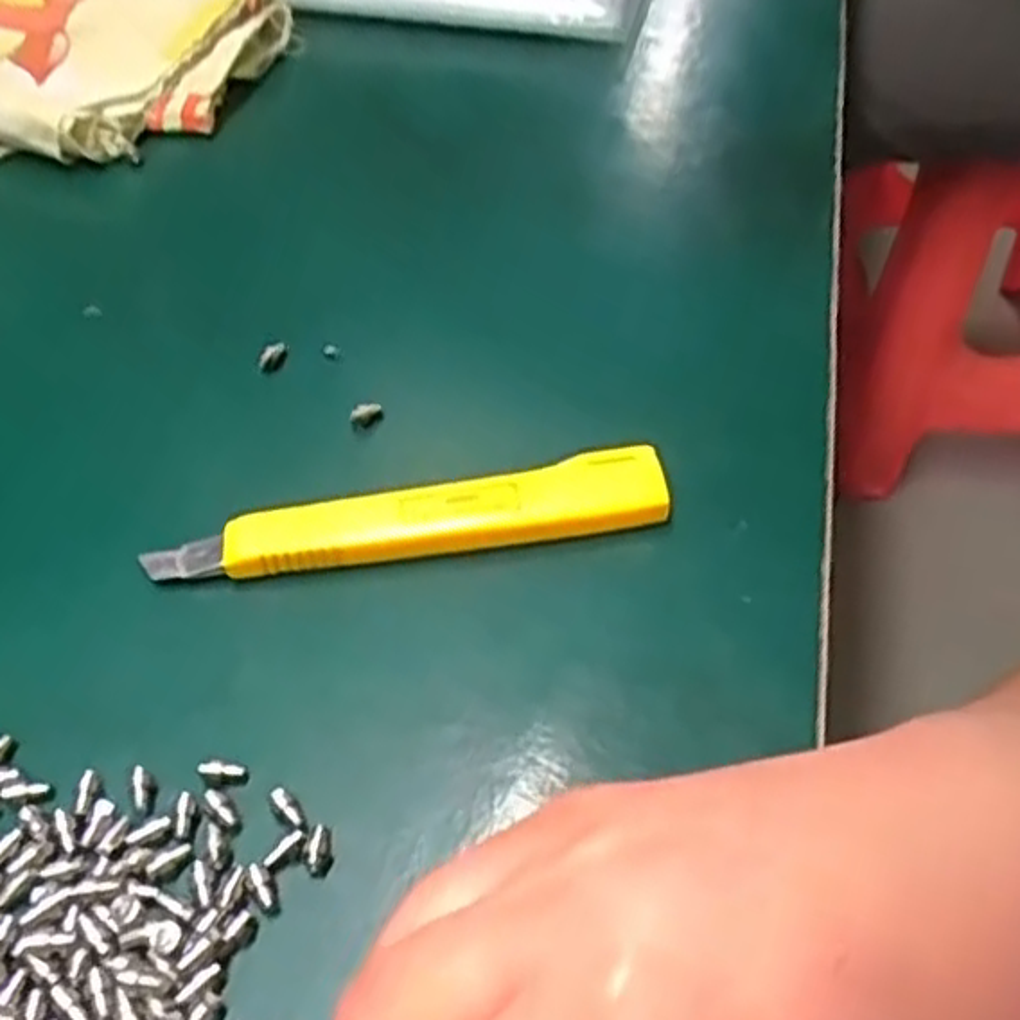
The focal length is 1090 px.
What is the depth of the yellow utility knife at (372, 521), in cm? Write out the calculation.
Edge pixels: (140, 568), (667, 480)
Real size across the line of sight ≈ 13.8 cm
Size in pixels = √((667 − 140)² + (568 − 480)²) = 534 px
Distance = focal length × real size / size in pixels = 1090 × 13.8 / 534 = 28.2 cm
